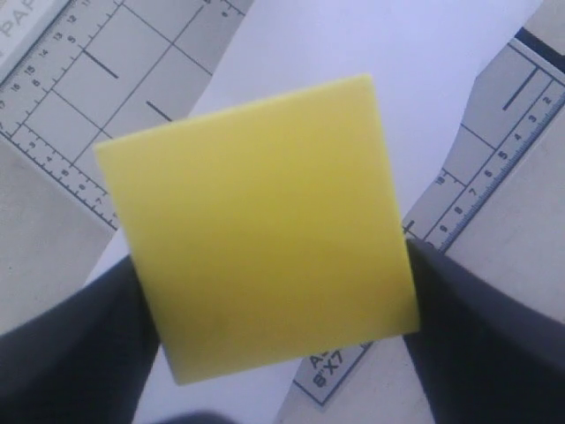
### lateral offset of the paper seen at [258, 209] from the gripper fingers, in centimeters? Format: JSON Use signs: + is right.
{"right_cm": -0.4}

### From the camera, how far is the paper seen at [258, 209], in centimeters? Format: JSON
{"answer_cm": 10.0}

